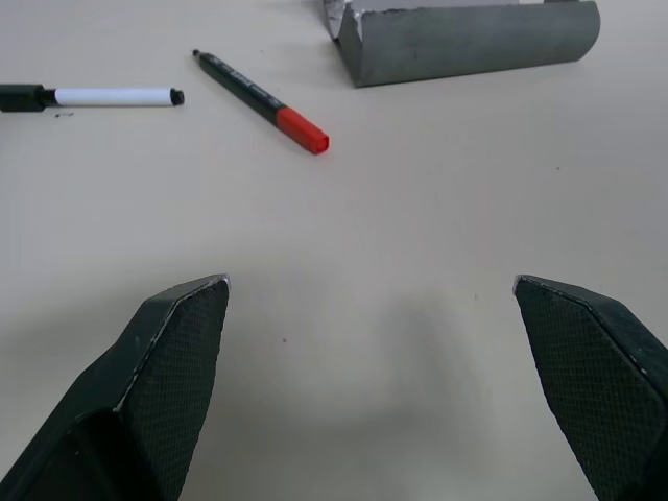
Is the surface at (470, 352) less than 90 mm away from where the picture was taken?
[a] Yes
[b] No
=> b
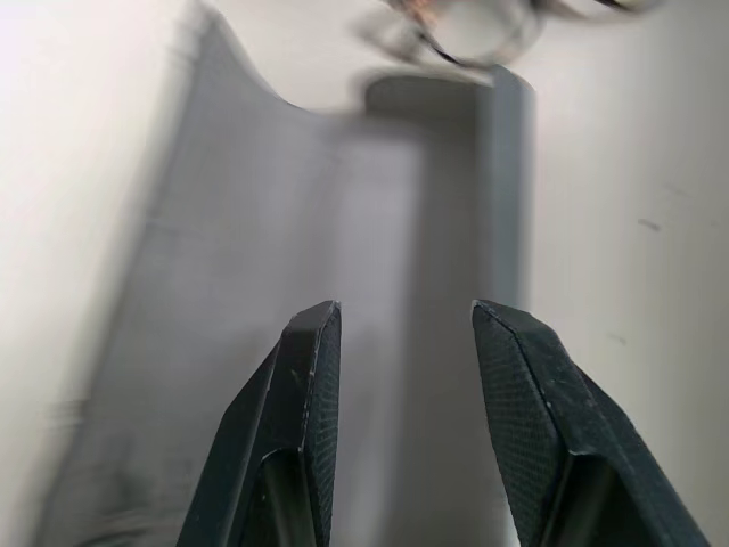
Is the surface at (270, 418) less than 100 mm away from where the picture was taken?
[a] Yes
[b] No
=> a
